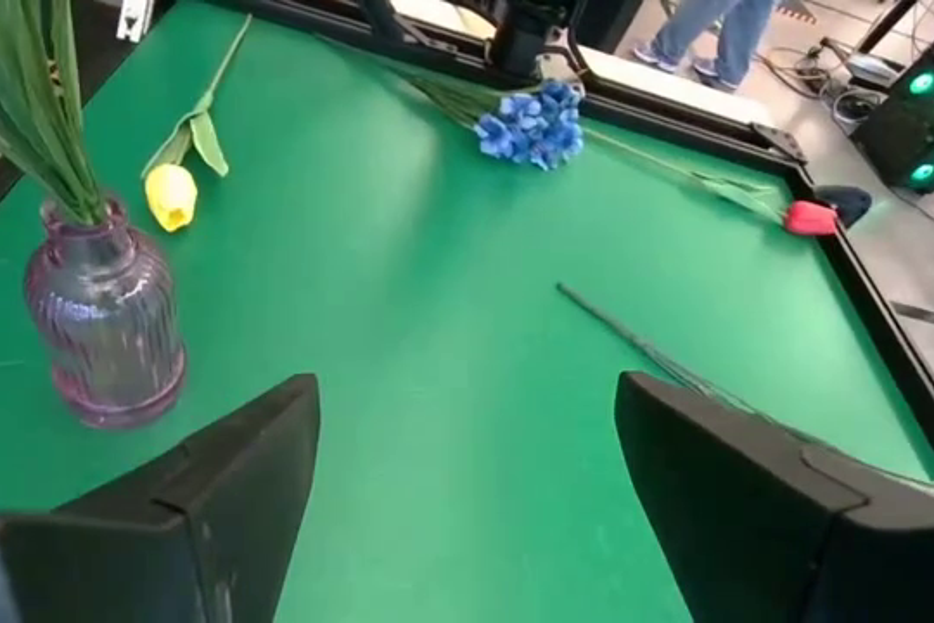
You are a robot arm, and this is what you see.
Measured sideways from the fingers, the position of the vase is 14 centimeters left.
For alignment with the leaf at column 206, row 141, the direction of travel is left.
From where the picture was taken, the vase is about 23 centimeters away.
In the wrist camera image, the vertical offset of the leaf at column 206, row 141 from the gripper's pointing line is 3 centimeters up.
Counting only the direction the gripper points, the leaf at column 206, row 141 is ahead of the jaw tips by 35 centimeters.
